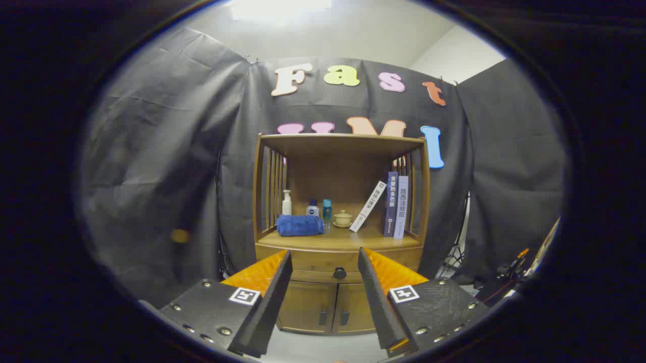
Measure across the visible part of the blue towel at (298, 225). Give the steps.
Physical size ~ 16.8 cm
Edge pixels: (276, 225), (323, 225)
Size in the image = 323 - 276 = 47 px
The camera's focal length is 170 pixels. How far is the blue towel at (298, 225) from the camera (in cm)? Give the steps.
Distance = focal length * physical size / size in the image = 170 * 16.8 / 47 = 60.8 cm
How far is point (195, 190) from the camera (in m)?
0.623
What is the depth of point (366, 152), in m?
0.659
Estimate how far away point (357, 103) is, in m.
0.866
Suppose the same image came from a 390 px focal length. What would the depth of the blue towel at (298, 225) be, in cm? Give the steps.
Distance = focal length * physical size / size in the image = 390 * 16.8 / 47 = 139.4 cm
